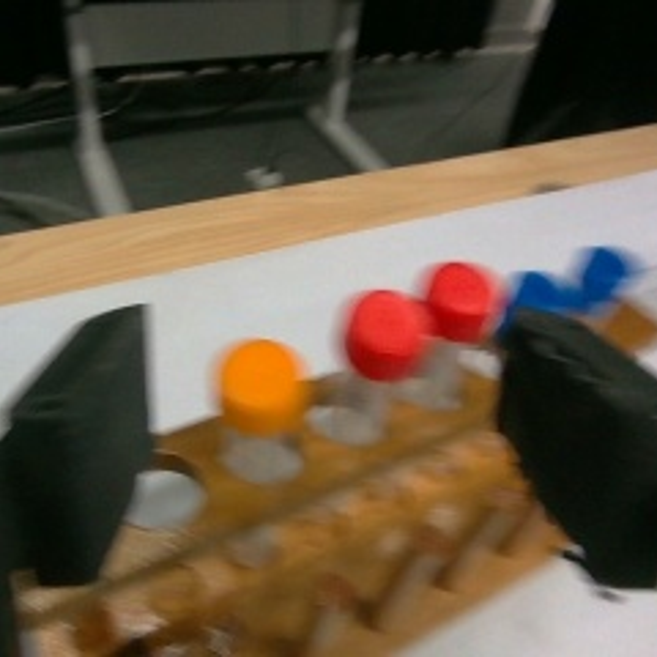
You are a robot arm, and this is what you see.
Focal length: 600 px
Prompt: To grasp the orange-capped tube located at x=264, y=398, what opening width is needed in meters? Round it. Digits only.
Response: 0.02

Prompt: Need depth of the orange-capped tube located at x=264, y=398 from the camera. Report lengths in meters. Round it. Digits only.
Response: 0.14

